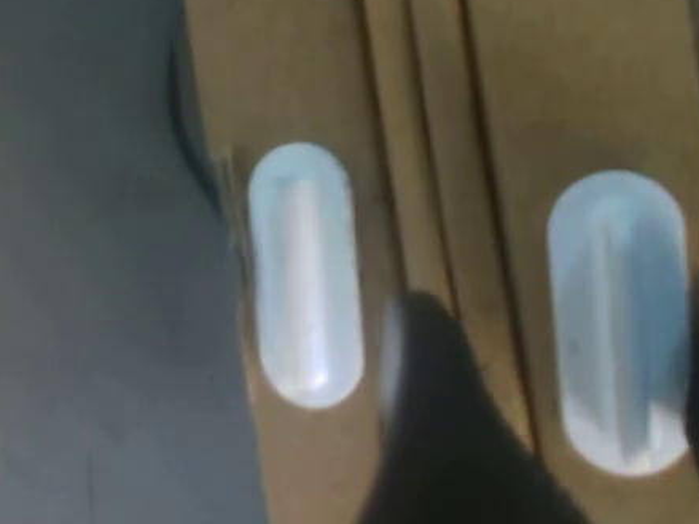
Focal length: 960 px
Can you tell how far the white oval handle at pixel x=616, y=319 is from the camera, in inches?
4.3 in
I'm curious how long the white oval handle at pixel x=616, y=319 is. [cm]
3.5 cm
